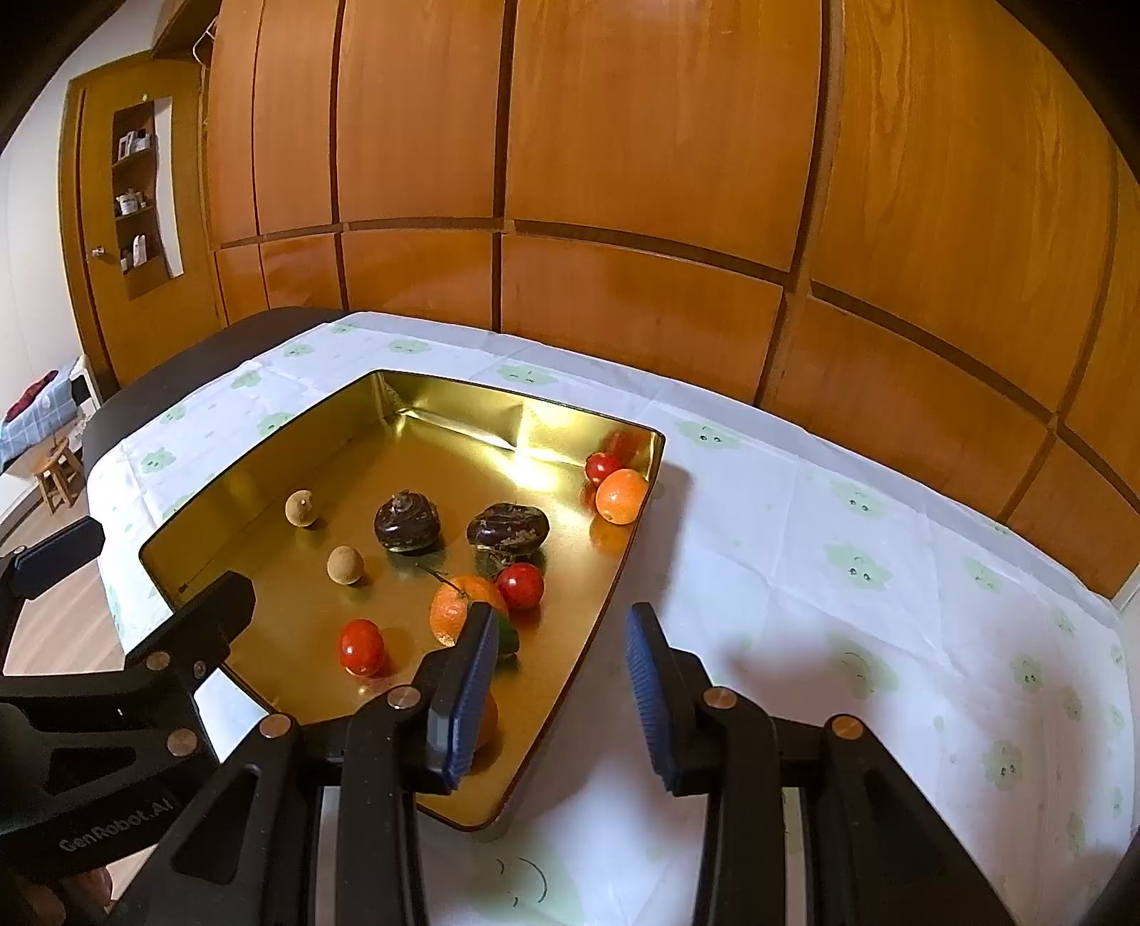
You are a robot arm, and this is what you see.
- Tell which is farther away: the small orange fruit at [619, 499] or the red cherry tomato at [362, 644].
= small orange fruit
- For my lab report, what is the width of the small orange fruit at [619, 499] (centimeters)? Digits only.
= 3.2
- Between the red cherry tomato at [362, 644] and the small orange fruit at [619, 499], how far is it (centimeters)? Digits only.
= 18.3
